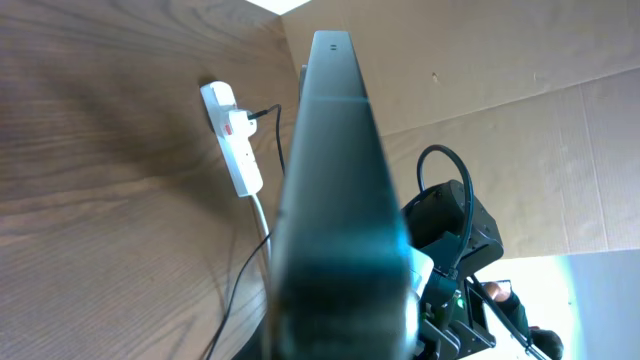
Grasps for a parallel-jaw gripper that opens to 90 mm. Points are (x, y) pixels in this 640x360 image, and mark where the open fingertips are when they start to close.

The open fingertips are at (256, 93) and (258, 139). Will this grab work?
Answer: Yes

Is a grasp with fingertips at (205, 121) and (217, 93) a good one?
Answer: No

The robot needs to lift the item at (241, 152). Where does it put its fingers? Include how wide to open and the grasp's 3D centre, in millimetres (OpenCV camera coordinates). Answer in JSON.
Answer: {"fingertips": [[253, 138], [259, 109]], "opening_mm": 67, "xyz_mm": [-112, -96, 554]}

